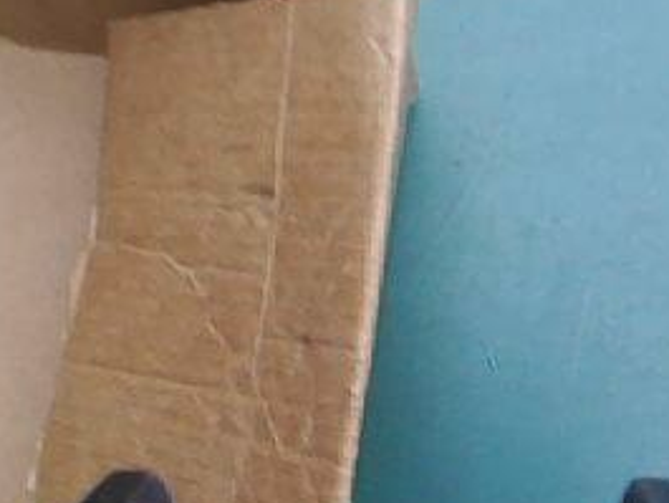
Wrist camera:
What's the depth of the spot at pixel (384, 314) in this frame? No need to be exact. Looks like 35 centimetres.
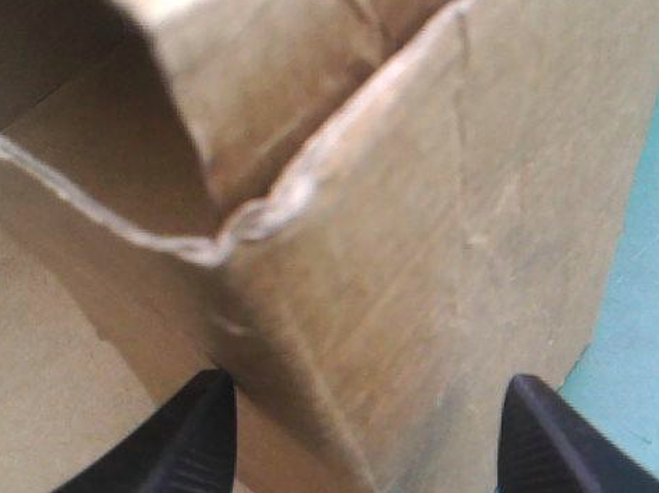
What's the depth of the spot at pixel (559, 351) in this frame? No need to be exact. Looks like 20 centimetres.
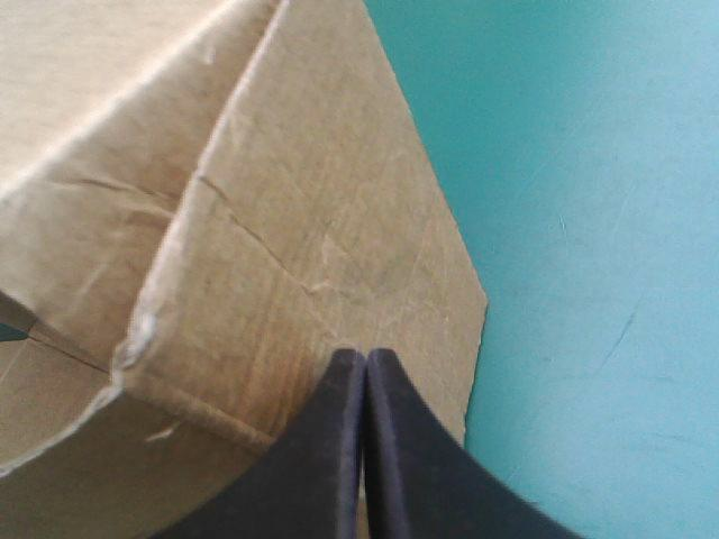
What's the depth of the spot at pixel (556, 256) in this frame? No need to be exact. Looks like 25 centimetres.
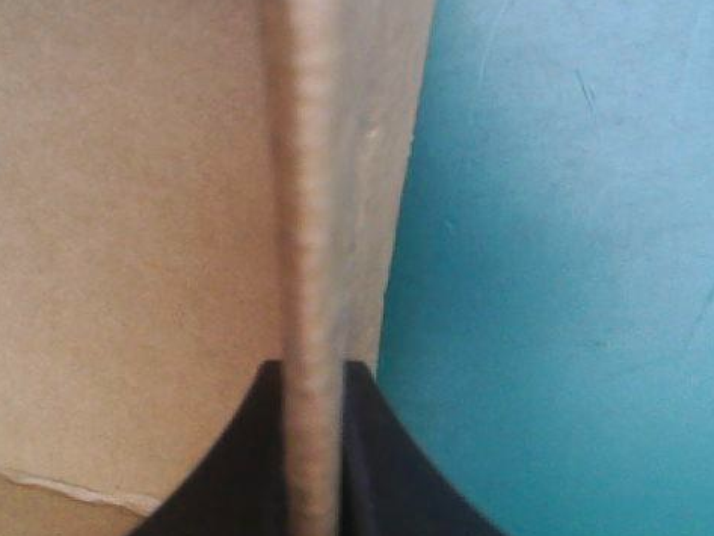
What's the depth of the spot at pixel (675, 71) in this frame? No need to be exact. Looks like 19 centimetres.
